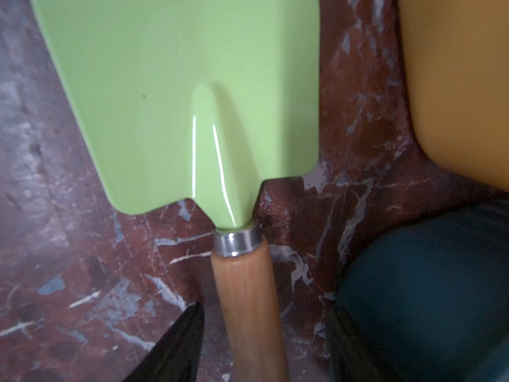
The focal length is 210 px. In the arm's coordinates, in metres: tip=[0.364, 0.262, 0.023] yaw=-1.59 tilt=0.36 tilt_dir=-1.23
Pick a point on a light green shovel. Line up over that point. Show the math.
Light green shovel: at (191, 80)
Where the gripper would land: (265, 315)
Gap right in the picture ≈ -0.022 m
Gap up in the picture ≈ 0.088 m
Picture right, in the arm's axes = (cos(yaw), sin(yaw)) = (cos(-1.59), sin(-1.59)) = (-0.019, -1.000)
Picture up, in the arm's axes = (-sin(yaw), cos(yaw)) = (1.000, -0.019)
Move = gap right * picture right + gap up * picture up = -0.022 * (-0.019, -1.000) + 0.088 * (1.000, -0.019) = (0.088, 0.020) m
Goal = tip + move = (0.364, 0.262) + (0.088, 0.020) = (0.452, 0.282) m
Distance to move = sqrt(0.088^2 + 0.020^2) = 0.090 m
Lined up before the move (within 0.02 m)? 0.090 >= 0.02, so no
